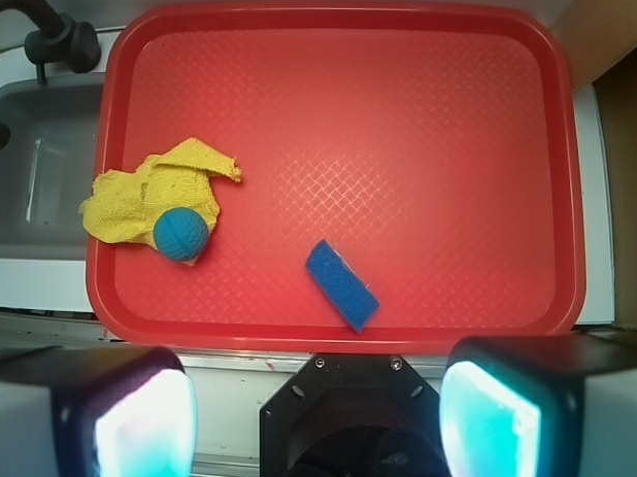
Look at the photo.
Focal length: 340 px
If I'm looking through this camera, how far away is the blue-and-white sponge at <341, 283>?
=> about 263 millimetres
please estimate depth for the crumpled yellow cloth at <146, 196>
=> about 267 millimetres
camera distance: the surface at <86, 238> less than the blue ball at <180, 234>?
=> no
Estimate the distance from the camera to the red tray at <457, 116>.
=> about 298 millimetres
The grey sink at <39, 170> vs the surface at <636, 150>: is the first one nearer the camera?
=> no
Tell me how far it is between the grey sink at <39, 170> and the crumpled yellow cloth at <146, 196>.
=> about 156 millimetres
